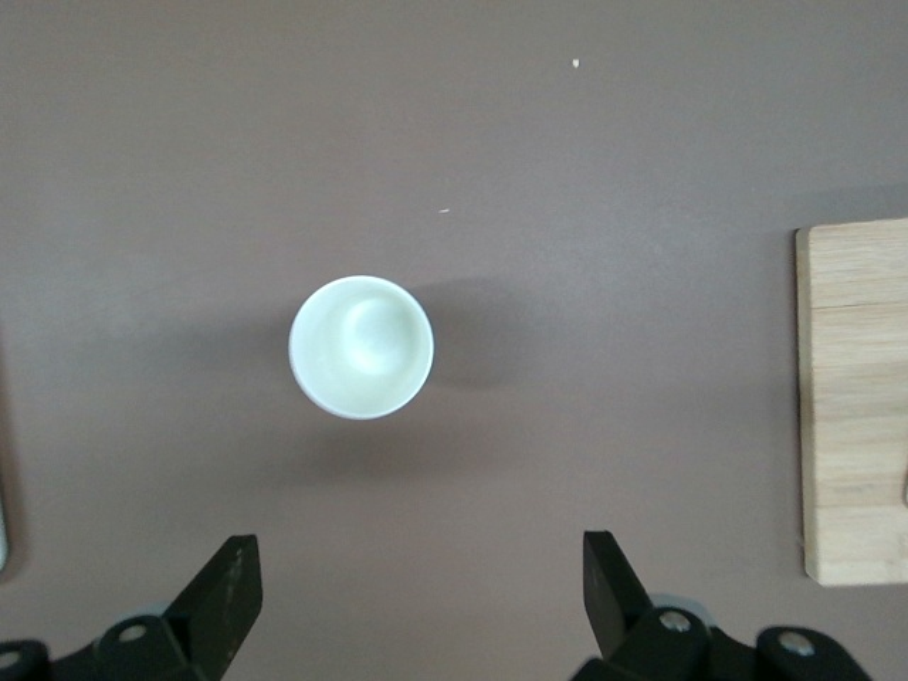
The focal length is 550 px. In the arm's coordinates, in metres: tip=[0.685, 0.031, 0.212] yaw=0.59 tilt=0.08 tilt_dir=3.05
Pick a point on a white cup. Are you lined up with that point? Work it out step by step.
White cup: at (361, 334)
Spot straight below the gripper: (457, 408)
Offset right in the picture ≈ -0.063 m
Offset up in the picture ≈ 0.051 m
Picture right, in the arm's axes = (cos(yaw), sin(yaw)) = (cos(0.59), sin(0.59)) = (0.831, 0.556)
Picture up, in the arm's axes = (-sin(yaw), cos(yaw)) = (-0.556, 0.831)
Move = offset right · picture right + offset up · picture up = -0.063 · (0.831, 0.556) + 0.051 · (-0.556, 0.831) = (-0.081, 0.007) m
Goal = tip + move = (0.685, 0.031) + (-0.081, 0.007) = (0.604, 0.038) m
Length of the move = √((-0.081)² + 0.007²) = 0.081 m
Lined up (within 0.02 m)? 0.081 ≥ 0.02, so no
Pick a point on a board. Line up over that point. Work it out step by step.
Board: at (853, 266)
Spot straight below the gripper: (457, 408)
Offset right in the picture ≈ 0.252 m
Offset up in the picture ≈ 0.092 m
Picture right, in the arm's axes = (cos(yaw), sin(yaw)) = (cos(0.59), sin(0.59)) = (0.831, 0.556)
Picture up, in the arm's axes = (-sin(yaw), cos(yaw)) = (-0.556, 0.831)
Move = offset right · picture right + offset up · picture up = 0.252 · (0.831, 0.556) + 0.092 · (-0.556, 0.831) = (0.158, 0.217) m
Goal = tip + move = (0.685, 0.031) + (0.158, 0.217) = (0.843, 0.248) m
Length of the move = √(0.158² + 0.217²) = 0.268 m
Lined up before the move (within 0.02 m)? 0.268 ≥ 0.02, so no
